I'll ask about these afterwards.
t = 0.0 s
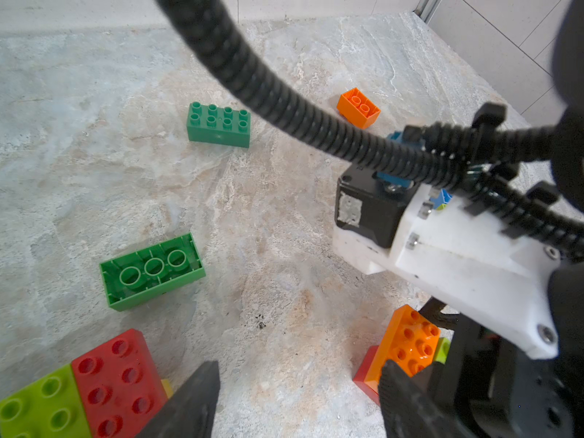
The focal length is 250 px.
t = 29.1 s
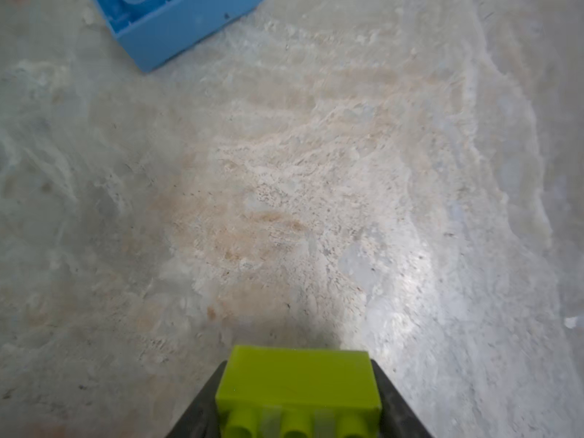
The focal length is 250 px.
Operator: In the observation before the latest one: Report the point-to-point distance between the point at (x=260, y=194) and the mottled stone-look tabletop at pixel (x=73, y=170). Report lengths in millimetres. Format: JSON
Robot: {"result_mm": 163}
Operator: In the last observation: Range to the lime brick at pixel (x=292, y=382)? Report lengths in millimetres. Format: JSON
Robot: {"result_mm": 63}
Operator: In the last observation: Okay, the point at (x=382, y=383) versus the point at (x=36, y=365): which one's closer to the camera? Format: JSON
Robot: {"result": "point at (x=382, y=383)"}
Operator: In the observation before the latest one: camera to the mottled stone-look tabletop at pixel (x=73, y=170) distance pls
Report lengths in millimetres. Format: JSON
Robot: {"result_mm": 224}
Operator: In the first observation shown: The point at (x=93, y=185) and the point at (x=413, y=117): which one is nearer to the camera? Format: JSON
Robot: {"result": "point at (x=93, y=185)"}
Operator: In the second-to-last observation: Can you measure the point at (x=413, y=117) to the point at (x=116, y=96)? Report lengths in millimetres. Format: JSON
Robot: {"result_mm": 383}
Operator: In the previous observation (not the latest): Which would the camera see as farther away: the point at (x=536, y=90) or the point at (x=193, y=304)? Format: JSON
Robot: {"result": "point at (x=536, y=90)"}
